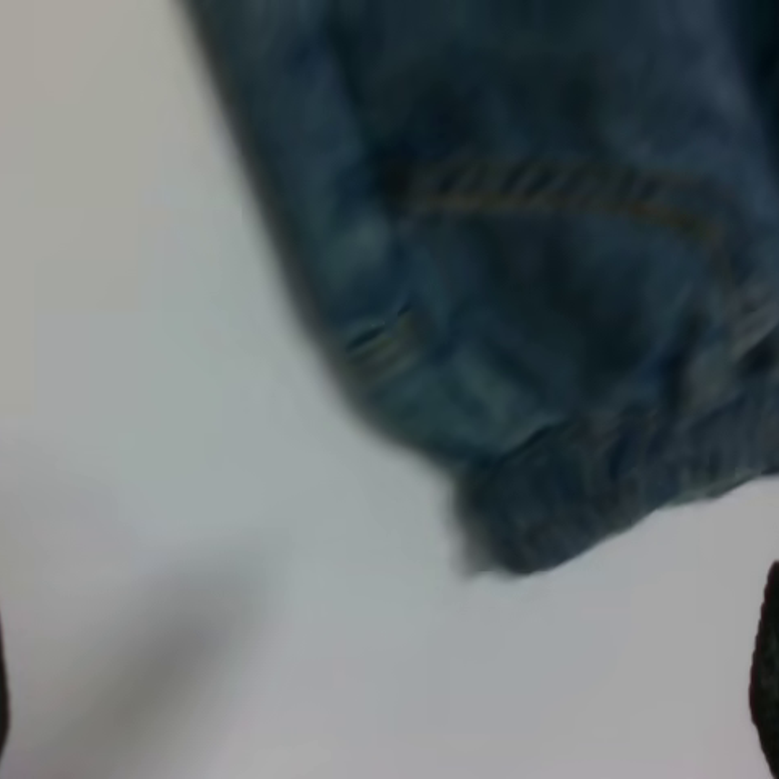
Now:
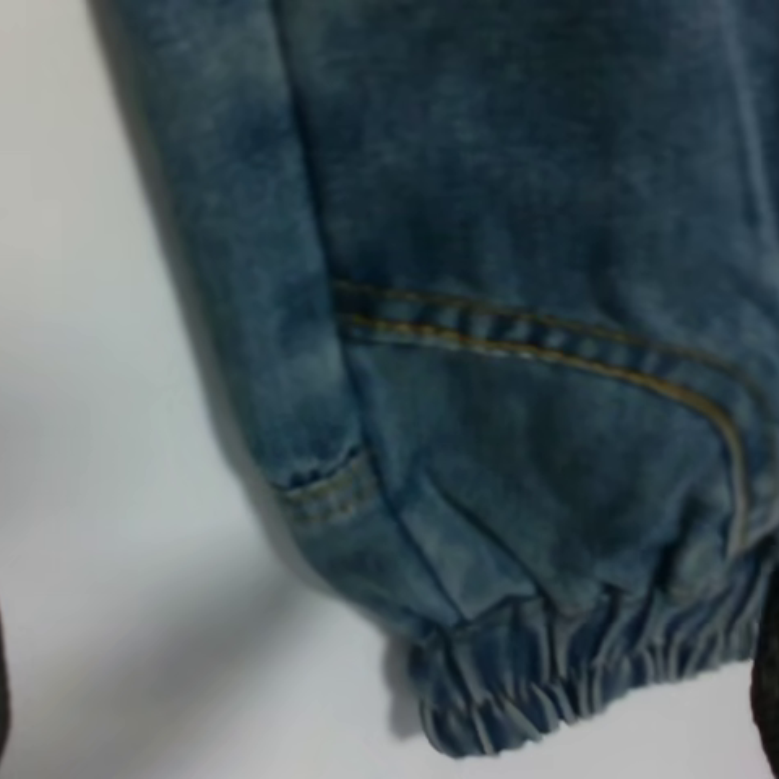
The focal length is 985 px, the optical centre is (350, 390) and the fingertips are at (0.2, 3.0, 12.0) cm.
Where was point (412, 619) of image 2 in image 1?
[469, 456]
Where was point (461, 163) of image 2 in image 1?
[461, 45]
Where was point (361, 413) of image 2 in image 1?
[407, 275]
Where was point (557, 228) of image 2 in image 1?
[546, 84]
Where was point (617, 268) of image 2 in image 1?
[599, 110]
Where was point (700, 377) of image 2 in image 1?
[677, 198]
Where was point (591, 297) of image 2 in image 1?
[581, 139]
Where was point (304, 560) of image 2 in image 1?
[376, 417]
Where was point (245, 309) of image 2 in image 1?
[308, 196]
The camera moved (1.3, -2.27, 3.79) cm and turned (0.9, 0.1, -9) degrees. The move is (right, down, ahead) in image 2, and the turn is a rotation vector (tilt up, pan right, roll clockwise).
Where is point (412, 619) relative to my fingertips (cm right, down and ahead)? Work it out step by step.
Same point in image 1: (469, 456)
Lens distortion: small
Corrected for the turn = (469, 456) rotated by (-0.9, -0.1, 9) degrees = (454, 489)
Shift in y = 489 - 619 = -130 px
Pixels from centre = 489 - 390 = 99 px
Depth = (focal length * move down - pixels from centre * move ahead) / shift = (985 * (-2.27) - 99 * 3.79) / (-130) = (-2235.95 - 375.21) / (-130) = -2611.16 / (-130) = 20.1 cm
Right of the camera = (x - centre x) * depth / focal length = (412 - 350) * 20.1 / 985 = 1.3 cm
Down from the camera = (y - centre y) * depth / focal length = (619 - 390) * 20.1 / 985 = 4.7 cm
From the fingertips = (right, down, depth) - fingertips = (1.3, 4.7, 20.1) - (0.2, 3.0, 12.0) = (1.1, 1.7, 8.1) cm
Would closing now pinch that exact spot? no
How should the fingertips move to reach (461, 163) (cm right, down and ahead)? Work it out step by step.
Same point in image 1: (461, 45)
Lens distortion: small
Corrected for the turn = (461, 45) rotated by (-0.9, -0.1, 9) degrees = (510, 84)
Shift in y = 84 - 163 = -79 px
Pixels from centre = 84 - 390 = -306 px
Depth = (focal length * move down - pixels from centre * move ahead) / shift = (985 * (-2.27) - (-306) * 3.79) / (-79) = (-2235.95 - (-1159.74)) / (-79) = -1076.21 / (-79) = 13.6 cm
Right of the camera = (x - centre x) * depth / focal length = (461 - 350) * 13.6 / 985 = 1.5 cm
Down from the camera = (y - centre y) * depth / focal length = (163 - 390) * 13.6 / 985 = -3.1 cm
From the fingertips = (right, down, depth) - fingertips = (1.5, -3.1, 13.6) - (0.2, 3.0, 12.0) = (1.3, -6.1, 1.6) cm
Would closing now pinch that exact spot? no
